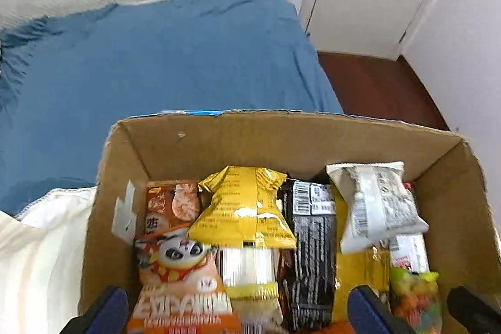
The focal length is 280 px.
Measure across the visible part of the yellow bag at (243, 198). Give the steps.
Actual span: about 6.9 cm
Edge pixels: (242, 247), (244, 166)
Apparent span = sqrt((244 - 242)^2 + (247 - 166)^2) = 81 px
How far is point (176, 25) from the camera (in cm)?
86.8
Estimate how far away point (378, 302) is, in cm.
9.0
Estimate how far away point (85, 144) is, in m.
0.69
